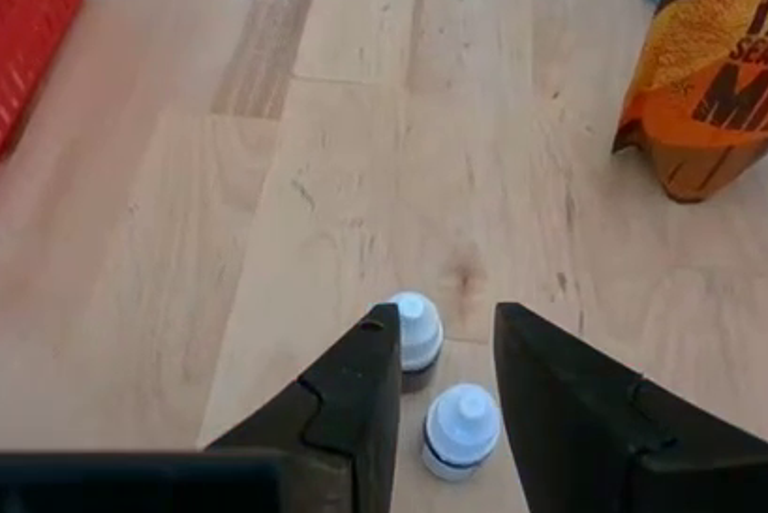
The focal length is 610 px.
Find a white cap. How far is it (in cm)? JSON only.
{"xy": [423, 333], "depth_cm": 15.0}
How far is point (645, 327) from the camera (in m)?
0.188
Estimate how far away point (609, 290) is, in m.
0.194
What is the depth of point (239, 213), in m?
0.207
